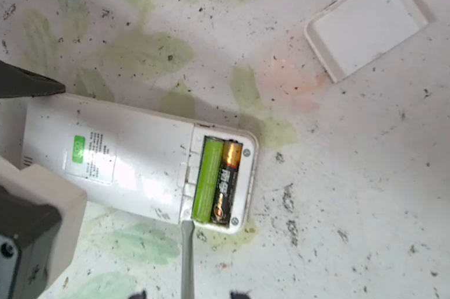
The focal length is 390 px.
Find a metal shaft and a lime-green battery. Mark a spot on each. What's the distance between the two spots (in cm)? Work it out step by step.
Metal shaft: pixel (185, 226), depth ≈ 20.6 cm
Lime-green battery: pixel (212, 146), depth ≈ 21.1 cm
Difference in the image plane ≈ 4.1 cm
Depth difference = 21.1 − 20.6 = 0.5 cm
Total distance = √(difference in the image plane² + depth difference²) = √(4.1² + 0.5²) = 4.1 cm
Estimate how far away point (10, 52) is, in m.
0.263
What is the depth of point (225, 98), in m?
0.230
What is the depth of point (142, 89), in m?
0.241
